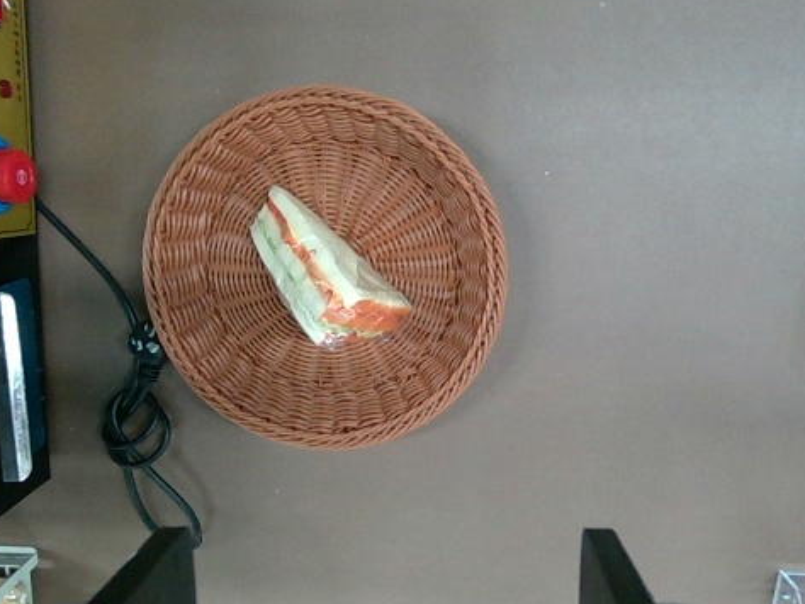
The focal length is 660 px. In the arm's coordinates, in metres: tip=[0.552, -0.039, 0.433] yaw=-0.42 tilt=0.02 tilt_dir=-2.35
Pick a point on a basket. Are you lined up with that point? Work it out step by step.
Basket: pixel (371, 165)
Spot straight below the gripper: (427, 300)
Offset right in the image: about -0.047 m
Offset up in the image: about 0.114 m
Image right, in the arm's axes = (cos(yaw), sin(yaw)) = (cos(-0.42), sin(-0.42)) = (0.913, -0.408)
Image up, in the arm's axes = (-sin(yaw), cos(yaw)) = (0.408, 0.913)
Move = offset right * image right + offset up * image up = -0.047 * (0.913, -0.408) + 0.114 * (0.408, 0.913) = (0.004, 0.123) m
Goal = tip + move = (0.552, -0.039) + (0.004, 0.123) = (0.556, 0.084) m
Distance to move = sqrt(0.004^2 + 0.123^2) = 0.123 m
Lined up (within 0.02 m)? 0.123 >= 0.02, so no
